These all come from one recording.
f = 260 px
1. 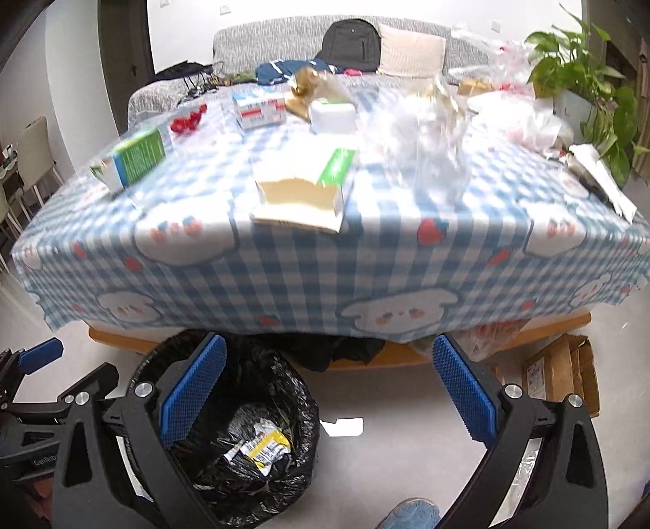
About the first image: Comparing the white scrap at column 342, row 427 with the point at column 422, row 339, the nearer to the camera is the point at column 422, row 339.
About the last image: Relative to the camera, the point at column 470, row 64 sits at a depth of 1127 mm.
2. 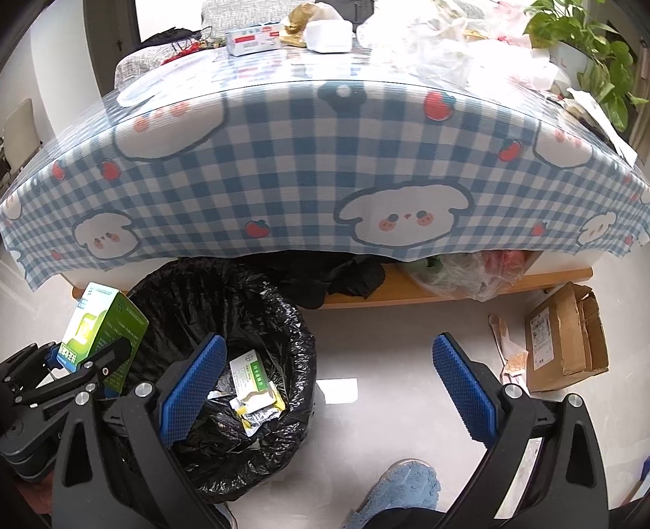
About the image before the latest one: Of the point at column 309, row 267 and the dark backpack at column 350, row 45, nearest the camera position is the point at column 309, row 267.
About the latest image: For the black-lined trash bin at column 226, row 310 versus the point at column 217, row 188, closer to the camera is the point at column 217, row 188.
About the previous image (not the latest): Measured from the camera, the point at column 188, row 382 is 73 mm away.
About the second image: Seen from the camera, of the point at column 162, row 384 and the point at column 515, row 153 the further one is the point at column 515, row 153.
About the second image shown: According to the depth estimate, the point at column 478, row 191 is 195 mm from the camera.
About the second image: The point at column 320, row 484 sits 338 mm from the camera.
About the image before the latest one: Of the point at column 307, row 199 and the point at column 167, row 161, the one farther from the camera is the point at column 167, row 161.
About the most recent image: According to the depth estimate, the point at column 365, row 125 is 152 mm from the camera.
